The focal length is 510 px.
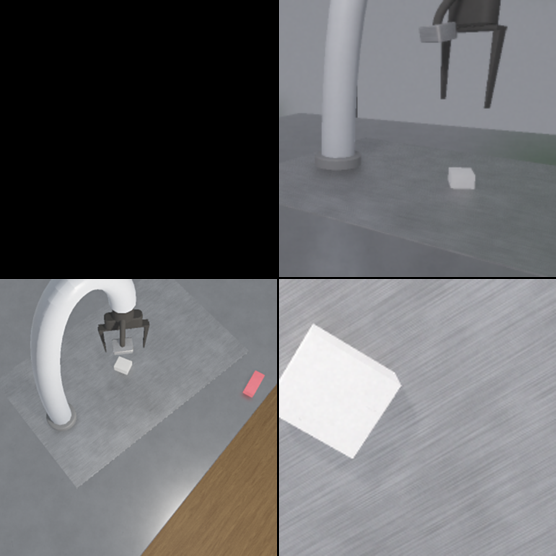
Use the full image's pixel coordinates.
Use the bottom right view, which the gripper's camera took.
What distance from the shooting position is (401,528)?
0.876 feet

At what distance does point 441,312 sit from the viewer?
0.769 ft

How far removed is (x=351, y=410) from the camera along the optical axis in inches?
8.60

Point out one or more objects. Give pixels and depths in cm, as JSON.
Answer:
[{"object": "block", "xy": [333, 391], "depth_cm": 21.4}]

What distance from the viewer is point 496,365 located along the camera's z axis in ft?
0.81

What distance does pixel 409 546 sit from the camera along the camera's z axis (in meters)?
0.27
